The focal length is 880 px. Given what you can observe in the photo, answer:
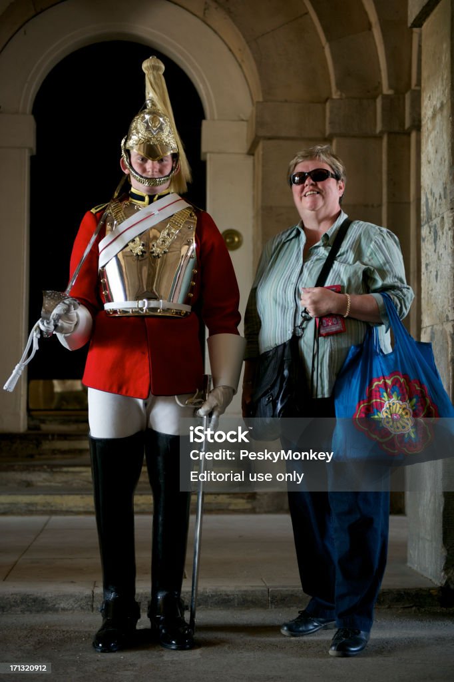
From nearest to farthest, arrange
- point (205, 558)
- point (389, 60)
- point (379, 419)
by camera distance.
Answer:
point (379, 419), point (205, 558), point (389, 60)

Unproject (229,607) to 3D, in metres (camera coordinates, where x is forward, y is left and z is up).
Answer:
(4.37, -0.01, -1.33)

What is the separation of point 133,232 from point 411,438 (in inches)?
55.0

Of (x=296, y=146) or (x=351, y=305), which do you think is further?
(x=296, y=146)

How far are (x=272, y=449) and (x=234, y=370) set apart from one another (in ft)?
3.71

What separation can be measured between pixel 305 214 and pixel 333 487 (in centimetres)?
115

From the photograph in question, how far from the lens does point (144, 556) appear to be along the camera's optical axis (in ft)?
16.9

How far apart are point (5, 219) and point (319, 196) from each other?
5.20m

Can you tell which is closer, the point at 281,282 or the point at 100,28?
the point at 281,282

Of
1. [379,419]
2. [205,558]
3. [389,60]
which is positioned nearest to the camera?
[379,419]

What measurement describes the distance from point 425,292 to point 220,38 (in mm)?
4546

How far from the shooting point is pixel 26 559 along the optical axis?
16.8 feet

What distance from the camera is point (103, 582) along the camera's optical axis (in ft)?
11.6

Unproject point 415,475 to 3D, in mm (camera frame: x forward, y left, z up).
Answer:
(4773, -1025, -735)

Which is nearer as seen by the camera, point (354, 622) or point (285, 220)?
point (354, 622)

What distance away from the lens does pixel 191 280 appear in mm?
3656

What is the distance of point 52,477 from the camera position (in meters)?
7.42

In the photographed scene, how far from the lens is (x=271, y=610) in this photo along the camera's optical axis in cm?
435

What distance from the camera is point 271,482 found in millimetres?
6828

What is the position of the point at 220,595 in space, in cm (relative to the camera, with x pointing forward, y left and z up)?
(438, 3, -127)

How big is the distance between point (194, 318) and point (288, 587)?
1579 mm

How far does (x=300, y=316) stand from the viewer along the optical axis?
360 cm

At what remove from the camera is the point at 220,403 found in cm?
357
